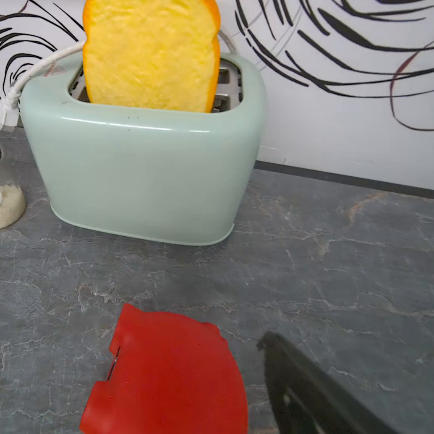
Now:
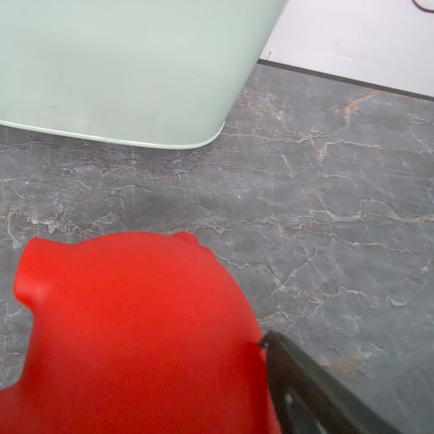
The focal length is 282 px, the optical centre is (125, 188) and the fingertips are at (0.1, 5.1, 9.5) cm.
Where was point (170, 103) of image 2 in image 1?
[185, 219]
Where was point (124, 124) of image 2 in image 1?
[156, 230]
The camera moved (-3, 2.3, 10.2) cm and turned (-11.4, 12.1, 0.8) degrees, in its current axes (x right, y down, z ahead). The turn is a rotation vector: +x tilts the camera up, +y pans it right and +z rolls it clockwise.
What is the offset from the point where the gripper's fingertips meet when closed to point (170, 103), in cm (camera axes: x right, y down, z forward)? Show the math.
Match in image 1: (185, 219)
Lens distortion: small, but non-square pixels can throw off triangulation
Depth by eye ≈ 18.7 cm
Right of the camera ≈ 3.0 cm
Down from the camera ≈ -5.3 cm
From the fingertips = (right, down, depth) - fingertips = (3.0, -5.3, 18.7) - (0.1, 5.1, 9.5) = (2.9, -10.4, 9.2) cm
Between the fingers? no
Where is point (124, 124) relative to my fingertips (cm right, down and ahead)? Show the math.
Match in image 1: (156, 230)
Lens distortion: small, but non-square pixels can throw off triangulation
Depth by eye ≈ 20.5 cm
Right of the camera ≈ 0.0 cm
Down from the camera ≈ -4.3 cm
From the fingertips = (right, down, depth) - fingertips = (0.0, -4.3, 20.5) - (0.1, 5.1, 9.5) = (-0.1, -9.4, 11.0) cm
Between the fingers? no
